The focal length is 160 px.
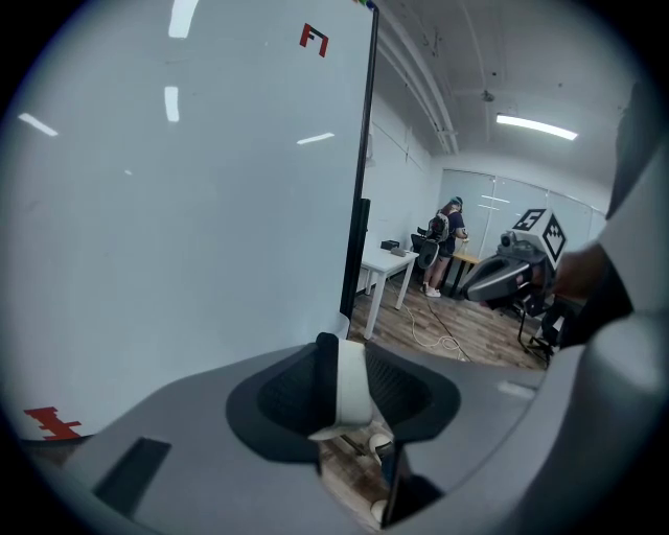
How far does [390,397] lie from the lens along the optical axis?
0.067m

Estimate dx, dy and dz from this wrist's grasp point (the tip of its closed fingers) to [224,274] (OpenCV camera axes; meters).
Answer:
(-0.138, -0.044, 0.051)

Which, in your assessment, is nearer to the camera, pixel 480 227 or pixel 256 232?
pixel 256 232

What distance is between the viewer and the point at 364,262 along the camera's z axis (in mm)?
1300

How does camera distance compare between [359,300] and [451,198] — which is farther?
[451,198]

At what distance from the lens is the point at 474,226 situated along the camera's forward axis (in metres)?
2.509

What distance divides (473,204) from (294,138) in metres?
3.767

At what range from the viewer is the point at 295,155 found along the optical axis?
174mm

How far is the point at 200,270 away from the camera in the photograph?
139 mm

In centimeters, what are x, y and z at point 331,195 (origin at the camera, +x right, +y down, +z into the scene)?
(-0.7, -11.4, 24.1)

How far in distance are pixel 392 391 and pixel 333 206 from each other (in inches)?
9.85

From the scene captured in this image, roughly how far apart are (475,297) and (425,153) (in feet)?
11.735

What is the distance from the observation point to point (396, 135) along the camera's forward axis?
1721 mm

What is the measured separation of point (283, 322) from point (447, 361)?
243mm

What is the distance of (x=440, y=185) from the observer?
281.4cm

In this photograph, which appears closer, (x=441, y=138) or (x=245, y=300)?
(x=245, y=300)

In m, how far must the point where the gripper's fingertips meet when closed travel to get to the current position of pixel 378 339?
1.562

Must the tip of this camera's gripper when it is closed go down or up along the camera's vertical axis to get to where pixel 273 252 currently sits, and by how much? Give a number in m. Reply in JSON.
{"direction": "up", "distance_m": 0.072}

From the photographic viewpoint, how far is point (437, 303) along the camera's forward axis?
7.018 feet

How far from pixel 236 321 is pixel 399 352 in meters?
0.204

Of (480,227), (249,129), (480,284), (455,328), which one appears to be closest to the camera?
(249,129)

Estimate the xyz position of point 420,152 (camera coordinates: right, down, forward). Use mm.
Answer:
(1549, -2103, 2310)

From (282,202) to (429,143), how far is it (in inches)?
151.45

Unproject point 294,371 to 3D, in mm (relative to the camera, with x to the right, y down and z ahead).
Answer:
(-21, 53, 70)

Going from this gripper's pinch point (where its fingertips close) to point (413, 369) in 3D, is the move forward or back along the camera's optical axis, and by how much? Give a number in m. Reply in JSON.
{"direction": "back", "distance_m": 0.051}

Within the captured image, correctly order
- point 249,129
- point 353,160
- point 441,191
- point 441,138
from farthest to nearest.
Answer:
point 441,191, point 441,138, point 353,160, point 249,129

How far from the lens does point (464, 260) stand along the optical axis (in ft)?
7.128
